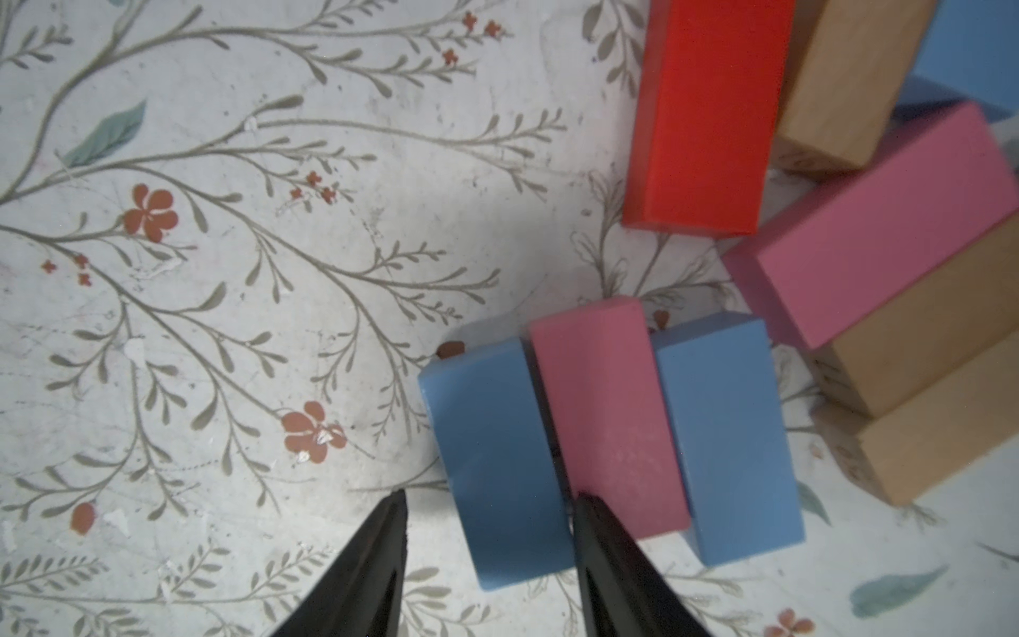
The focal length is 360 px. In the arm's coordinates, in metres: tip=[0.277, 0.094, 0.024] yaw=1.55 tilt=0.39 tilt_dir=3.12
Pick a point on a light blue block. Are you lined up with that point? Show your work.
Light blue block: at (491, 458)
Where the gripper would land: (497, 510)
Error right in the picture: about -0.001 m
Error up in the picture: about 0.014 m
Picture right, in the arm's axes = (cos(yaw), sin(yaw)) = (cos(1.55), sin(1.55)) = (0.021, 1.000)
Picture up, in the arm's axes = (-sin(yaw), cos(yaw)) = (-1.000, 0.021)
Move = error right * picture right + error up * picture up = -0.001 * (0.021, 1.000) + 0.014 * (-1.000, 0.021) = (-0.014, -0.001) m
Target = tip + move = (0.277, 0.094) + (-0.014, -0.001) = (0.263, 0.093) m
Distance to move = sqrt((-0.014)^2 + (-0.001)^2) = 0.014 m
Lined up (within 0.02 m)? 0.014 < 0.02, so yes
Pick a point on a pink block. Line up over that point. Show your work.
Pink block: at (602, 414)
Where the gripper would land: (497, 510)
Error right in the picture: about 0.027 m
Error up in the picture: about 0.027 m
Picture right, in the arm's axes = (cos(yaw), sin(yaw)) = (cos(1.55), sin(1.55)) = (0.021, 1.000)
Picture up, in the arm's axes = (-sin(yaw), cos(yaw)) = (-1.000, 0.021)
Move = error right * picture right + error up * picture up = 0.027 * (0.021, 1.000) + 0.027 * (-1.000, 0.021) = (-0.026, 0.028) m
Target = tip + move = (0.277, 0.094) + (-0.026, 0.028) = (0.251, 0.122) m
Distance to move = sqrt((-0.026)^2 + 0.028^2) = 0.038 m
Lined up before the move (within 0.02 m)? 0.038 >= 0.02, so no
